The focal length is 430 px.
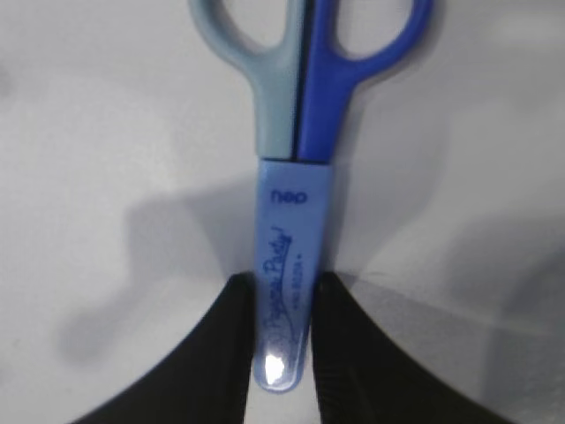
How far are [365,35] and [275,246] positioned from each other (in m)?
0.054

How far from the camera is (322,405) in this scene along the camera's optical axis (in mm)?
105

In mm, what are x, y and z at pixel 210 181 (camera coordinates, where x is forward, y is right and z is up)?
(112, -19, 4)

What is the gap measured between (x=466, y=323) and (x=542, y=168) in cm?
4.7

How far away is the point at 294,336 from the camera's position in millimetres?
114

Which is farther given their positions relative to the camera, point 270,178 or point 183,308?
point 183,308

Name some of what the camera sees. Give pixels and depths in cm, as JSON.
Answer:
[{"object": "blue scissors", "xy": [296, 221], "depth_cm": 10.4}]

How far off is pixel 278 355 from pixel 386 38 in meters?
0.084

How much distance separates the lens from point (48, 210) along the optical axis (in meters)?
0.117

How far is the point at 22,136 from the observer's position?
111 mm

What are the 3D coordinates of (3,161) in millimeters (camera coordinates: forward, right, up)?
(113, -73, 9)

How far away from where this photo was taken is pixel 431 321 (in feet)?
0.401

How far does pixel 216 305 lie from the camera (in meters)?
0.098

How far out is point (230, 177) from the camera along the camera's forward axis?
11.2 centimetres

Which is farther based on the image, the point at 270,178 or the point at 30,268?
the point at 30,268

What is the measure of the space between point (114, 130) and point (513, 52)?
9.7 centimetres

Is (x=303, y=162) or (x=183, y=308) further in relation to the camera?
(x=183, y=308)

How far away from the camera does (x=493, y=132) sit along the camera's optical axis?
0.106m
